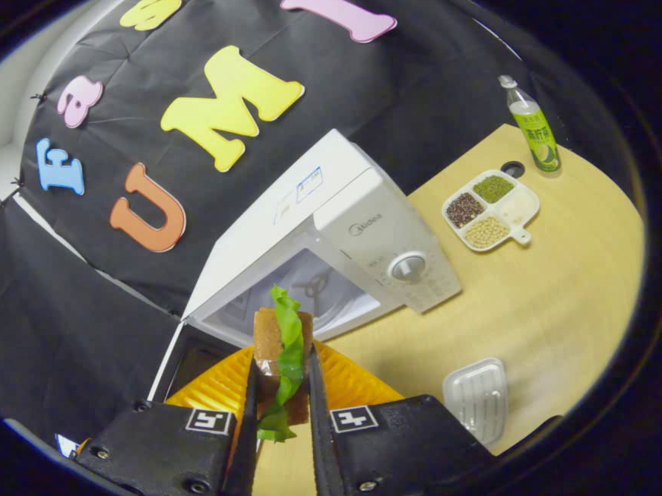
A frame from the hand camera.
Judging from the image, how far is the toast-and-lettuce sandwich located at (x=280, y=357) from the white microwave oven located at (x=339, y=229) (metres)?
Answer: About 0.143 metres.
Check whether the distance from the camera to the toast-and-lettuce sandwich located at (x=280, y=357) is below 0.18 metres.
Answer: Yep.
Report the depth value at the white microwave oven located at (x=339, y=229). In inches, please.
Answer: About 8.7 inches.
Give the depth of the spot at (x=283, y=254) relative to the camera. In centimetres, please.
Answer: About 27.0 centimetres.
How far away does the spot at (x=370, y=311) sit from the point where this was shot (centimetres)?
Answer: About 37.5 centimetres.
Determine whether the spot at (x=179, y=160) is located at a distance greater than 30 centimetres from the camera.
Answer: Yep.
